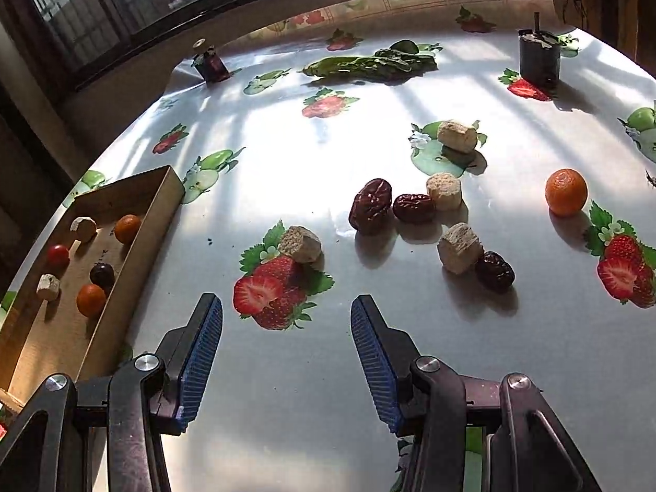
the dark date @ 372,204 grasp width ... 2.5 cm
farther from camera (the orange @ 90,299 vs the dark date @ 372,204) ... the orange
